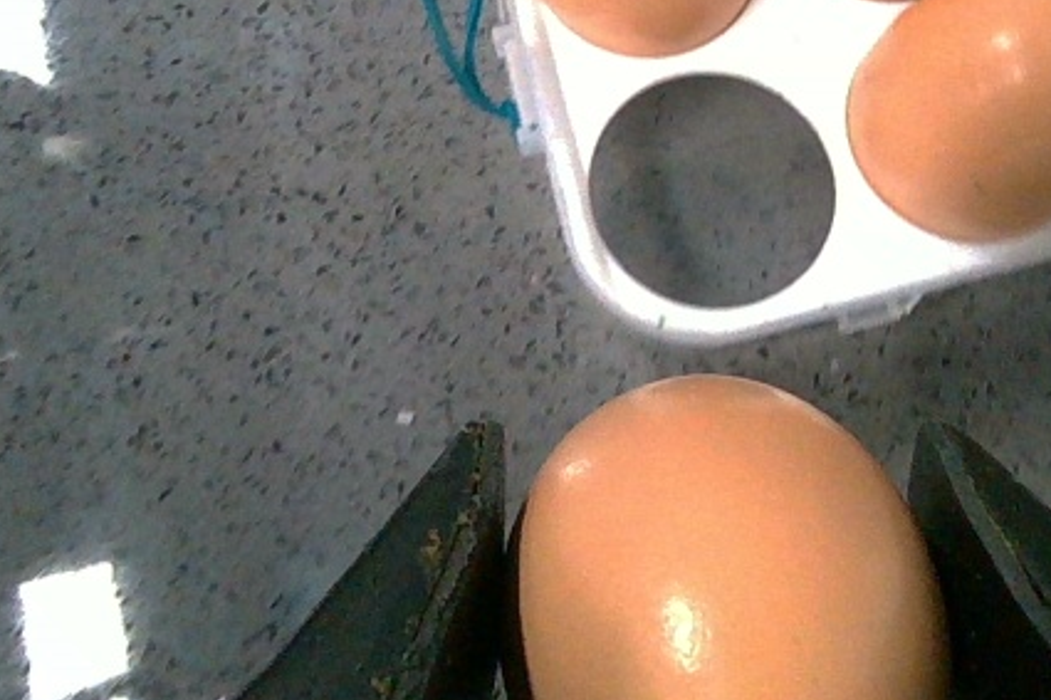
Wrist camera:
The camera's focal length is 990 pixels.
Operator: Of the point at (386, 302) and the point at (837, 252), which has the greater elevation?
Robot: the point at (837, 252)
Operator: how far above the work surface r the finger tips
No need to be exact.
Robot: approximately 8cm
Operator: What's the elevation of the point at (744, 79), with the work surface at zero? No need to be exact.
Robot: approximately 3cm
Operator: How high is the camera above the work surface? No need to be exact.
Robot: approximately 18cm
